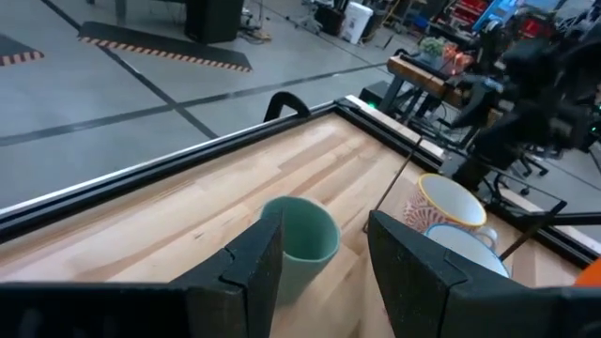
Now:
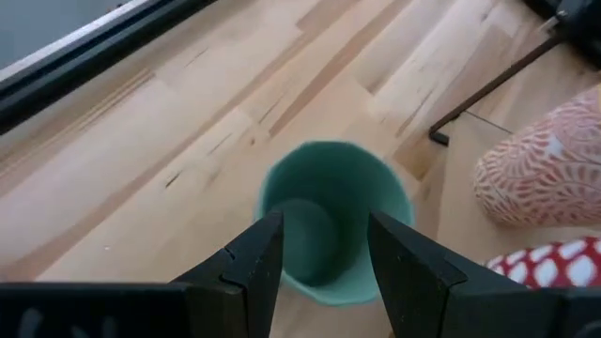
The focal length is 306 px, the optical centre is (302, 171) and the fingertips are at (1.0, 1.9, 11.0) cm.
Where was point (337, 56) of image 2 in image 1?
[302, 184]
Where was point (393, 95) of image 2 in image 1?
[339, 206]
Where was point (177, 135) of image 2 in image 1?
[204, 213]
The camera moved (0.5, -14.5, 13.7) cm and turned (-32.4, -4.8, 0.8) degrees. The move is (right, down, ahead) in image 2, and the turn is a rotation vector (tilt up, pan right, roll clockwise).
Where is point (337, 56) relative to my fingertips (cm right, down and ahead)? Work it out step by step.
In image 1: (302, 184)
Lens distortion: small
With the camera's turn undone = (302, 184) rotated by (32.4, 4.8, -0.8) degrees = (329, -6)
Shift in y = -6 - 56 = -62 px
Pixels from centre = -6 - 171 = -177 px
Depth = (focal length × move down - pixels from centre × move ahead) / shift = (306 × (-14.5) - (-177) × 13.7) / (-62) = (-4437 - (-2424.9)) / (-62) = -2012.1 / (-62) = 32.5 cm
Right of the camera = (x - centre x) × depth / focal length = (337 - 302) × 32.5 / 306 = 3.7 cm
Down from the camera = (y - centre y) × depth / focal length = (56 - 171) × 32.5 / 306 = -12.2 cm
Offset = (right, down, depth) - fingertips = (3.7, -12.2, 32.5) - (1.0, 1.9, 11.0) = (2.7, -14.1, 21.5) cm
Would the fingertips close on that exact spot? no
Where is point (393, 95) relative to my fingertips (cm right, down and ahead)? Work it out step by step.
In image 1: (339, 206)
Lens distortion: small
With the camera's turn undone = (339, 206) rotated by (32.4, 4.8, -0.8) degrees = (371, 21)
Shift in y = 21 - 95 = -74 px
Pixels from centre = 21 - 171 = -150 px
Depth = (focal length × move down - pixels from centre × move ahead) / shift = (306 × (-14.5) - (-150) × 13.7) / (-74) = (-4437 - (-2055)) / (-74) = -2382 / (-74) = 32.2 cm
Right of the camera ≈ 9.7 cm
Down from the camera ≈ -8.1 cm
Offset = (right, down, depth) - fingertips = (9.7, -8.1, 32.2) - (1.0, 1.9, 11.0) = (8.7, -10.0, 21.2) cm
Would the fingertips close on that exact spot? no
